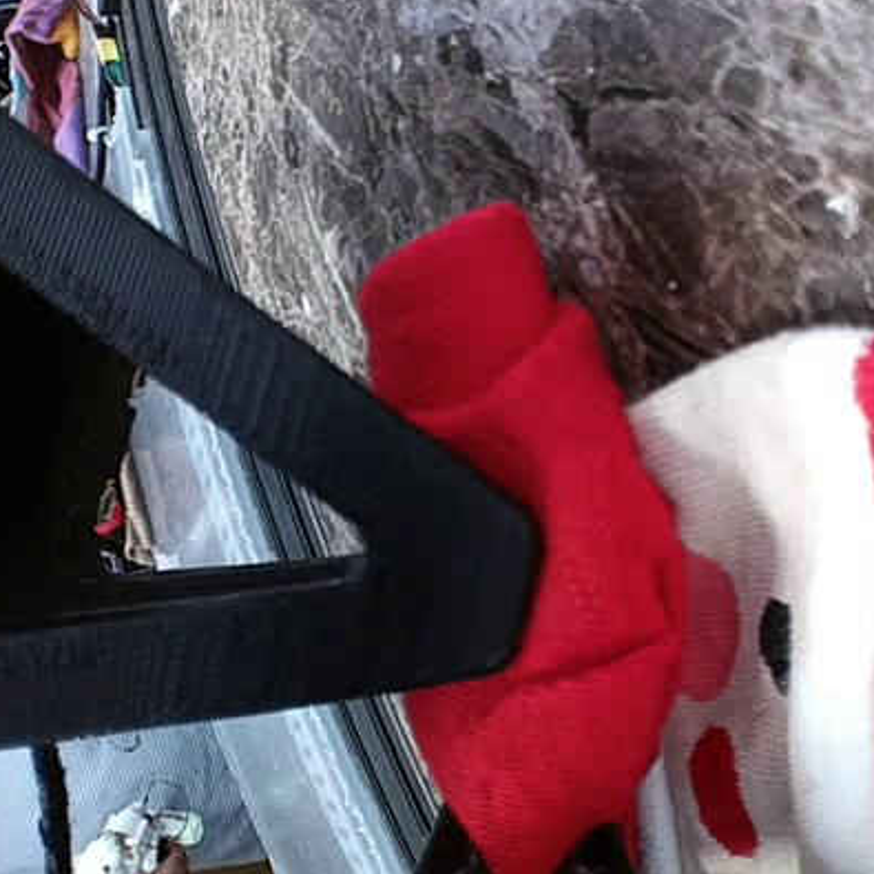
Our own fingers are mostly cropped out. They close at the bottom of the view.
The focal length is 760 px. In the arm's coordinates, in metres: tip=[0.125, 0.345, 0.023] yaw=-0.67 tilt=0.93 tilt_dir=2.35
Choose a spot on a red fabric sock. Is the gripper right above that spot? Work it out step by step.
Red fabric sock: pixel (543, 751)
Spot straight below the gripper: (608, 804)
Error right in the picture: about 0.015 m (measured in the arm's xy plane; from this camera angle, the point appears left of the landing spot)
Error up in the picture: about 0.033 m
Picture right, in the arm's axes = (cos(yaw), sin(yaw)) = (cos(-0.67), sin(-0.67)) = (0.784, -0.621)
Picture up, in the arm's axes = (-sin(yaw), cos(yaw)) = (0.621, 0.784)
Move = error right * picture right + error up * picture up = 0.015 * (0.784, -0.621) + 0.033 * (0.621, 0.784) = (0.032, 0.017) m
New position = tip + move = (0.125, 0.345) + (0.032, 0.017) = (0.157, 0.362) m
Distance to move = sqrt(0.032^2 + 0.017^2) = 0.036 m
Lined up (within 0.02 m)? 0.036 >= 0.02, so no
